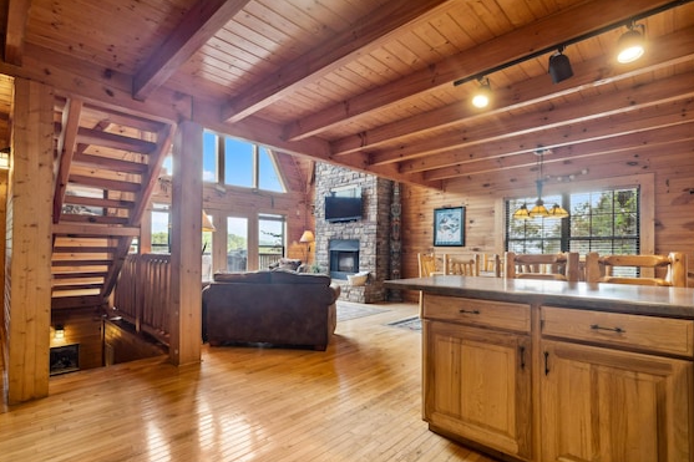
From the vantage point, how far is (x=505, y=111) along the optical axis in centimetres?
369

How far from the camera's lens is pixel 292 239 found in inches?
415

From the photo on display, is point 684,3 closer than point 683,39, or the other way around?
point 684,3

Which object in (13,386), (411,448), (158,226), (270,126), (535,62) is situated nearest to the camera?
(411,448)

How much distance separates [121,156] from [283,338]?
3.51 meters

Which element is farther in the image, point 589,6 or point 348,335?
point 348,335

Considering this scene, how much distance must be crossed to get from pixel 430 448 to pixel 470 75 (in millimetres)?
2470

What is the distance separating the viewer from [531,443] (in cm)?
177

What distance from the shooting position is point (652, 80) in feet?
10.7

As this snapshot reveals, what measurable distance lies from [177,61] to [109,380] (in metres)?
2.55

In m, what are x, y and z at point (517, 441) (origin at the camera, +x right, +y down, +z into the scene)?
(0.85, 1.06, 1.81)

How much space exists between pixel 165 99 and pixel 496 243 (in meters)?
5.86

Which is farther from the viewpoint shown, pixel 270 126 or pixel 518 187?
pixel 518 187

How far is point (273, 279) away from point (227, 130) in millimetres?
1642

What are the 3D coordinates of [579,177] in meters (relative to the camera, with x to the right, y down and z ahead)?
(3.71, -0.85, 5.94)

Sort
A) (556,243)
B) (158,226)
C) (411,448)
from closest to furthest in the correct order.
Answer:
(411,448), (556,243), (158,226)

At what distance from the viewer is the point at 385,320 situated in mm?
5513

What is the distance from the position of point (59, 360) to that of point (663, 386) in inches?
259

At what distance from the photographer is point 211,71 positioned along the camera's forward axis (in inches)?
114

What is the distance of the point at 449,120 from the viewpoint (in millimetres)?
3727

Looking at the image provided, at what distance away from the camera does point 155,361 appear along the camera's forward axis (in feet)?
10.9

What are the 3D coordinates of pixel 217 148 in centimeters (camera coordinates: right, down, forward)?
(-336, -211, 914)

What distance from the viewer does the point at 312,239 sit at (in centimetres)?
1024
